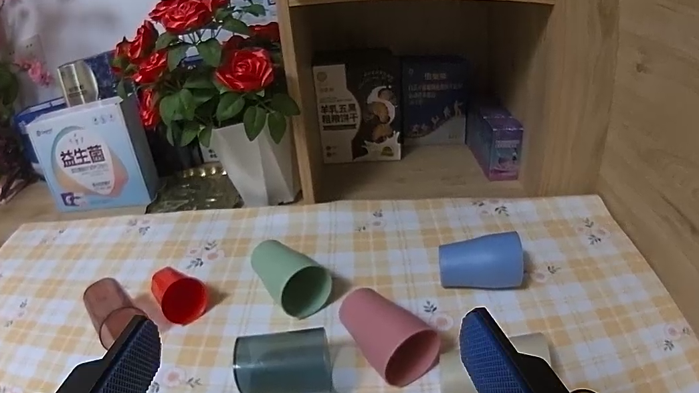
The horizontal direction the teal cup at [311, 285] must move in the image to reach the blue cup at [485, 261] is right.
In image terms, the vertical direction the blue cup at [485, 261] must move to reach the pink cup at [388, 330] is down.
The translation of the teal cup at [311, 285] that puts it where the pink cup at [388, 330] is, in camera coordinates, is 7.3 cm to the right, 2.1 cm down and 13.7 cm back.
